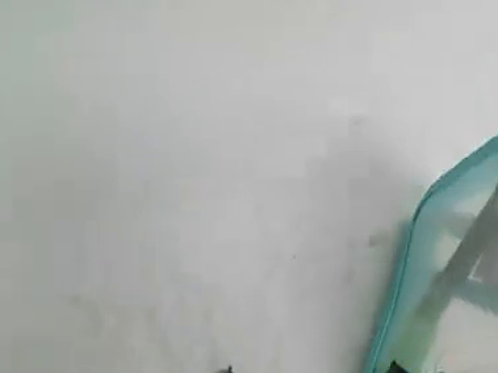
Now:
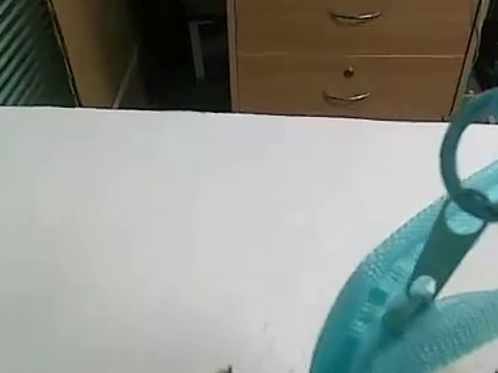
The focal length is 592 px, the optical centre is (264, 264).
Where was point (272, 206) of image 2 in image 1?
[254, 52]
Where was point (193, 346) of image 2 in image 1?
[176, 238]
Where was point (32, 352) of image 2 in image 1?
out of view
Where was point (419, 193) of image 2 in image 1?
[431, 20]
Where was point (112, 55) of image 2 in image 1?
out of view
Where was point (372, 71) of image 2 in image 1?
out of view
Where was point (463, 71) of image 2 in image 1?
out of view
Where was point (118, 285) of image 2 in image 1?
[83, 169]
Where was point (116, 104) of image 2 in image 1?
out of view
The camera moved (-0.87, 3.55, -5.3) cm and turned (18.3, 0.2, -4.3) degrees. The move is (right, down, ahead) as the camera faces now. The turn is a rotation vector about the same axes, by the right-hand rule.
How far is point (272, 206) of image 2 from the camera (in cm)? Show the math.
Same point in image 1: (254, 52)
Lens distortion: small
Without the rotation = (254, 52) rotated by (-18.3, -0.2, 4.3) degrees = (261, 249)
Shift in y = 249 - 206 = 43 px
Pixels from centre = 249 - 264 = -15 px
Depth = (focal length × move down - pixels from centre × move ahead) / shift = (592 × 3.55 - (-15) × (-5.3)) / 43 = (2101.6 - 79.5) / 43 = 2022.1 / 43 = 47.0 cm
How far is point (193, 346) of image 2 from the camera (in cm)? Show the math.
Same point in image 1: (176, 238)
Lens distortion: small
Without the rotation = (176, 238) rotated by (-18.3, -0.2, 4.3) degrees = (166, 424)
Shift in y = 424 - 346 = 78 px
Pixels from centre = 424 - 264 = 160 px
Depth = (focal length × move down - pixels from centre × move ahead) / shift = (592 × 3.55 - 160 × (-5.3)) / 78 = (2101.6 - (-848)) / 78 = 2949.6 / 78 = 37.8 cm
